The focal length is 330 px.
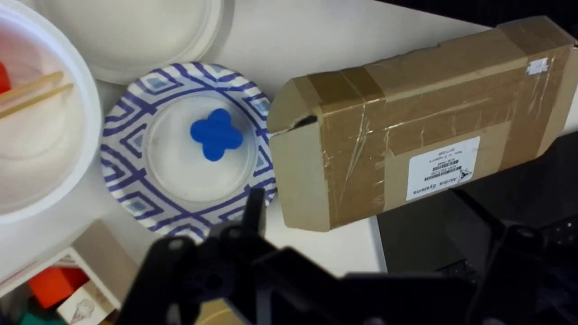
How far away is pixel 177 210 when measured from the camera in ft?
0.98

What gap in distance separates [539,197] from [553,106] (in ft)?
0.49

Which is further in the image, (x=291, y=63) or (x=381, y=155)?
(x=291, y=63)

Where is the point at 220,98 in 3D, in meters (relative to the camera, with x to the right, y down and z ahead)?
(-0.065, -0.061, 0.306)

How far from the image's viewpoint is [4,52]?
25.5 centimetres

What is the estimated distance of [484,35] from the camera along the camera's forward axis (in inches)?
12.02

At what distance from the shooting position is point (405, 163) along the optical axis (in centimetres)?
29.8

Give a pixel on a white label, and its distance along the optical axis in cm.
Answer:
(445, 168), 31.9 cm

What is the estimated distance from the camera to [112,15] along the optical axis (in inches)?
10.96

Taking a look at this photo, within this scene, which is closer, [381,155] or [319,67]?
[381,155]

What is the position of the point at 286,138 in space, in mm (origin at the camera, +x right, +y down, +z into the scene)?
(-4, -20, 260)

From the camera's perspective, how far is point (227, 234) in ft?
0.37

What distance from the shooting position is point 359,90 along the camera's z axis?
0.26 meters

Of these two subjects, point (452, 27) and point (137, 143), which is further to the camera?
point (452, 27)

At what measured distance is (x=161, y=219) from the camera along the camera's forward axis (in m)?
0.28

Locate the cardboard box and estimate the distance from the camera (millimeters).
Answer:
(420,126), 282 millimeters

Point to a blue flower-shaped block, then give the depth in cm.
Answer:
(216, 135), 27.8 cm

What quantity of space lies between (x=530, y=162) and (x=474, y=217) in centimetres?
35.8

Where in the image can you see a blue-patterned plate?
(127, 167)

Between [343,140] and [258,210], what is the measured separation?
0.14 m

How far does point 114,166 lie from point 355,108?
0.645ft
